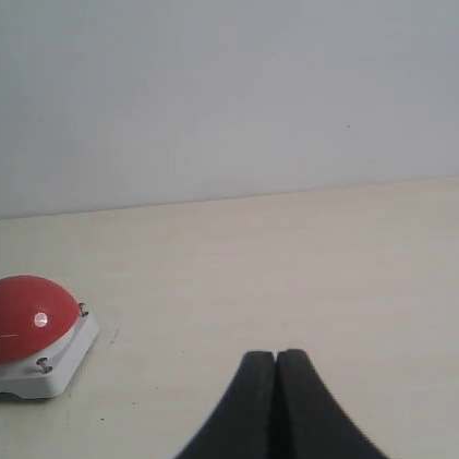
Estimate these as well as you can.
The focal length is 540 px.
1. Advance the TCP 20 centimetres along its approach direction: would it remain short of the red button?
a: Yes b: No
a
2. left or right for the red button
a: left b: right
a
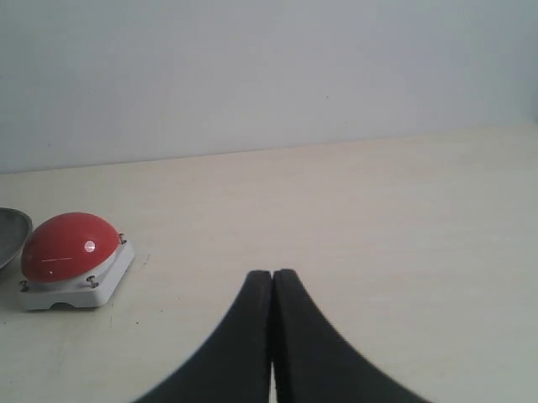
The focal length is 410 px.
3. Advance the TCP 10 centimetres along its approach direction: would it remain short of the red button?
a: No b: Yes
b
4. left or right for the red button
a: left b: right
a
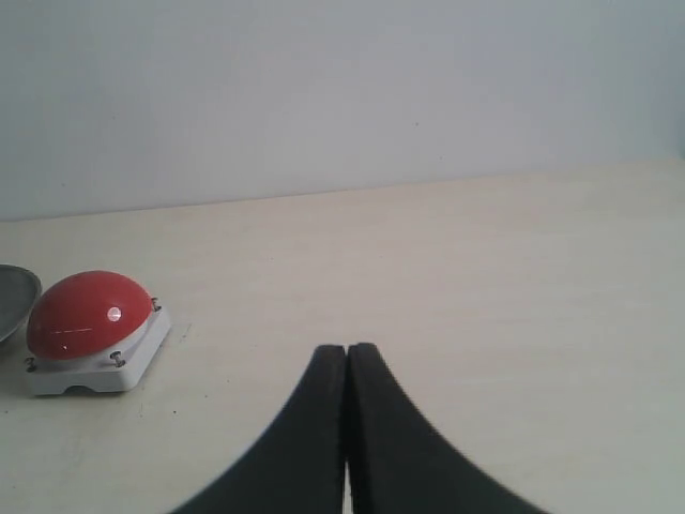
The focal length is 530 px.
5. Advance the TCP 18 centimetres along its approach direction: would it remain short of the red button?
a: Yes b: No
a
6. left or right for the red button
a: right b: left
b
